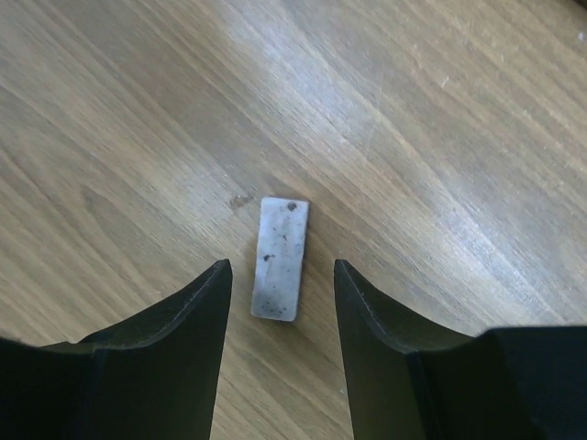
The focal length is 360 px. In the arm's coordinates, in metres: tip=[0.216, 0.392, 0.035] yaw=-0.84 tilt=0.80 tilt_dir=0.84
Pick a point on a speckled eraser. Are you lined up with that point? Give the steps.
Speckled eraser: at (284, 215)
Going straight down, the gripper lands at: (284, 265)
Offset right in the picture ≈ 0.000 m
Offset up in the picture ≈ 0.021 m
Picture right, in the arm's axes = (cos(yaw), sin(yaw)) = (cos(-0.84), sin(-0.84)) = (0.667, -0.745)
Picture up, in the arm's axes = (-sin(yaw), cos(yaw)) = (0.745, 0.667)
Move = offset right × picture right + offset up × picture up = 0.000 × (0.667, -0.745) + 0.021 × (0.745, 0.667) = (0.016, 0.014) m
New position = tip + move = (0.216, 0.392) + (0.016, 0.014) = (0.232, 0.406) m
Distance to move = √(0.016² + 0.014²) = 0.021 m
Lined up (within 0.02 m)? 0.021 ≥ 0.02, so no
